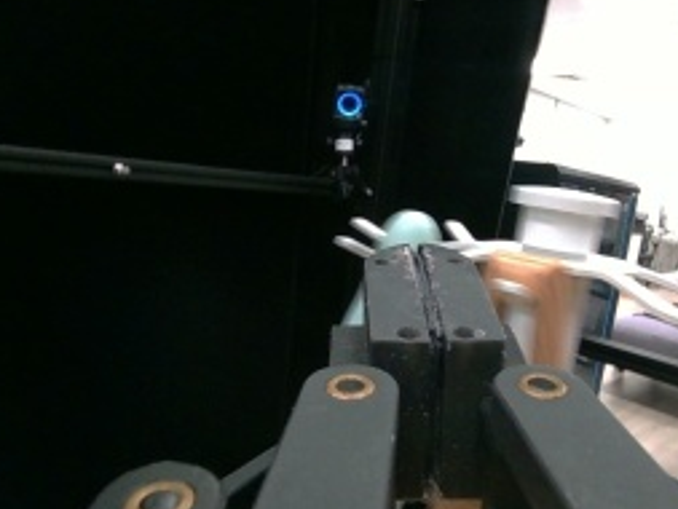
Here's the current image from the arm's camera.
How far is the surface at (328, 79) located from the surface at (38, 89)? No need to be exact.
roughly 0.6 m
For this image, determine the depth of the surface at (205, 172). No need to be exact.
1.2 m, roughly.
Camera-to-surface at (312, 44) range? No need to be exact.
Depth: 1.3 m.
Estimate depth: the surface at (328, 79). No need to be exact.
That's 1.4 m.
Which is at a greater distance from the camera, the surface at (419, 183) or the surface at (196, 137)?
Looks like the surface at (419, 183).
